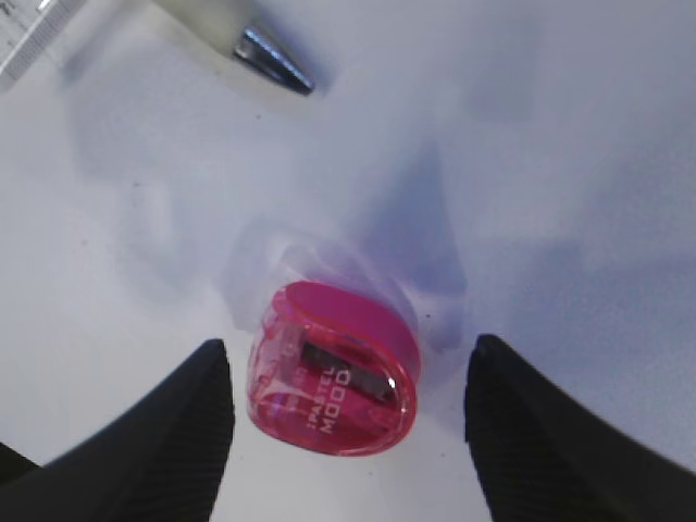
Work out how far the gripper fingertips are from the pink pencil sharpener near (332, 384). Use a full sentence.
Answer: Measured at the fingertips, my distance to the pink pencil sharpener near (332, 384) is 0.8 centimetres.
